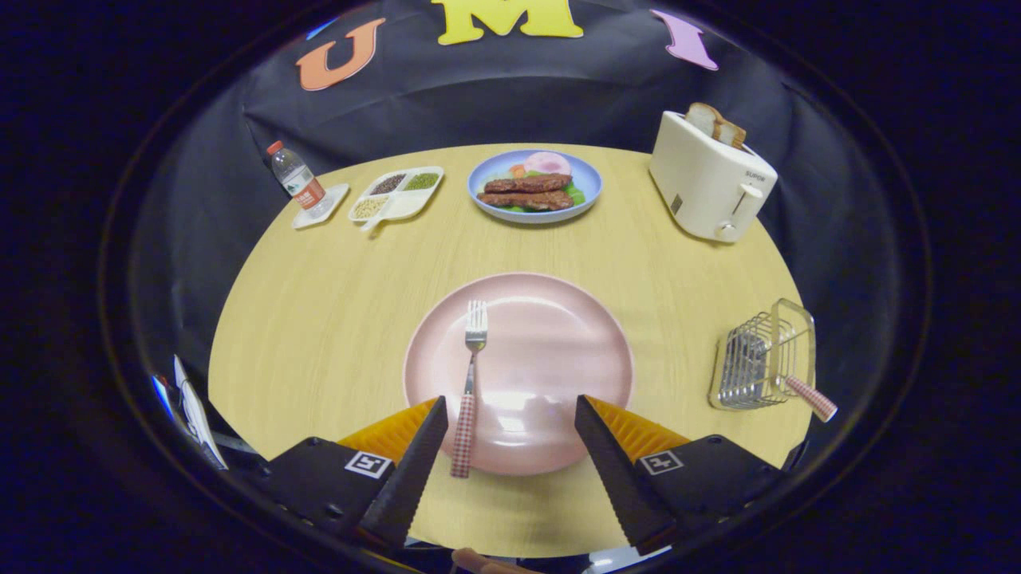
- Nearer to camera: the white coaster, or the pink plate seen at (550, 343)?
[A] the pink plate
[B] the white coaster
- A
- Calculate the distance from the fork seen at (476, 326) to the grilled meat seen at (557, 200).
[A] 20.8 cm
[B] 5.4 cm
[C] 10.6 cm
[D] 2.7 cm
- A
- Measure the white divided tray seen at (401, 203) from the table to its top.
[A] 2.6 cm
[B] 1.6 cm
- A
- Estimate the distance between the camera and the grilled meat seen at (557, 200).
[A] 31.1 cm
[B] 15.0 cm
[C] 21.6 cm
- A
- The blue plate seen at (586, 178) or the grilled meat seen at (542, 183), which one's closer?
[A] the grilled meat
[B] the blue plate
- A
